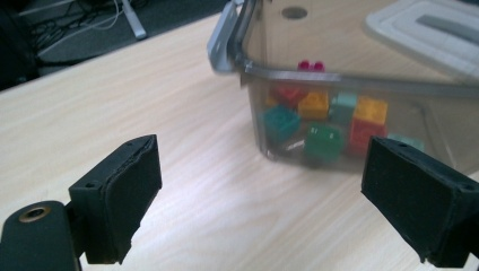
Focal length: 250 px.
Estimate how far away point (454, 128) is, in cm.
16.2
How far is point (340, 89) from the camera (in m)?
0.141
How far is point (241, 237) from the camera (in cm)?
21.5
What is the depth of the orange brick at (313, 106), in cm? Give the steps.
Actual size ≈ 2.0 cm
Edge pixels: (298, 106), (328, 106)
Apparent size = 328 - 298 = 30 px
Depth = focal length * actual size / apparent size = 250 * 2.0 / 30 = 16.7 cm
